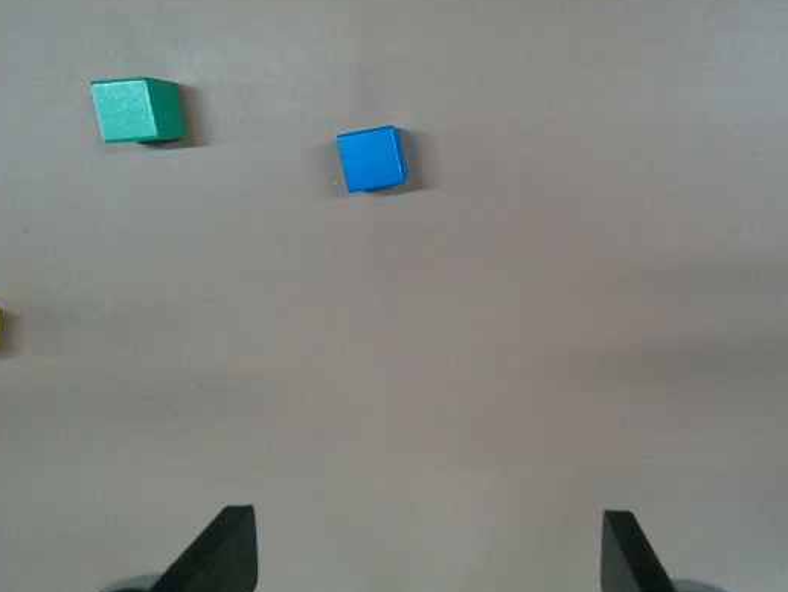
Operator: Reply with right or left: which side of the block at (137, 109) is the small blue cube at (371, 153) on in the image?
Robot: right
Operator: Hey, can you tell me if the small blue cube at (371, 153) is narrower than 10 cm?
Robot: Yes
